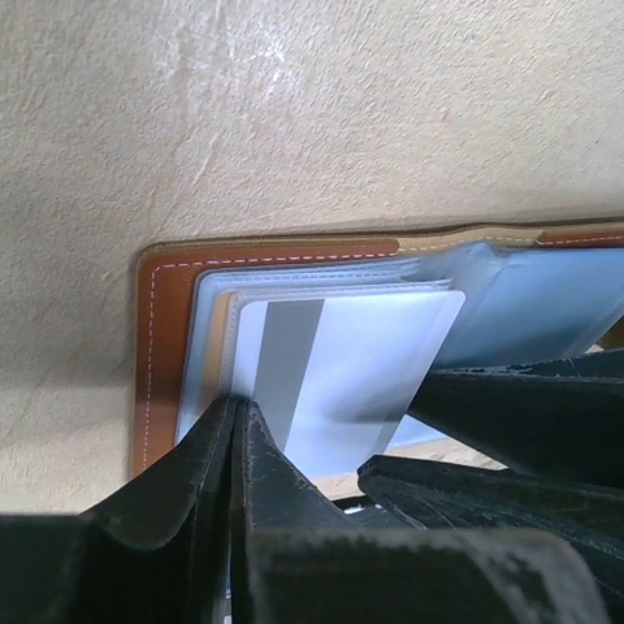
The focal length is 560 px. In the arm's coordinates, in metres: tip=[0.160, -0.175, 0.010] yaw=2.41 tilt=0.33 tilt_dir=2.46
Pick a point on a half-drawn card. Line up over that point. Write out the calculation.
Half-drawn card: pixel (368, 364)
Going straight down, the gripper lands at: (225, 381)
Gap right in the image ≈ 0.037 m
Gap up in the image ≈ 0.007 m
Image right, in the arm's axes = (cos(yaw), sin(yaw)) = (cos(2.41), sin(2.41)) = (-0.744, 0.668)
Image up, in the arm's axes = (-sin(yaw), cos(yaw)) = (-0.668, -0.744)
Move = gap right * image right + gap up * image up = 0.037 * (-0.744, 0.668) + 0.007 * (-0.668, -0.744) = (-0.032, 0.020) m
New position = tip + move = (0.160, -0.175) + (-0.032, 0.020) = (0.128, -0.155) m
Length of the move = sqrt((-0.032)^2 + 0.020^2) = 0.038 m
Already lined up (within 0.02 m)? 0.038 >= 0.02, so no
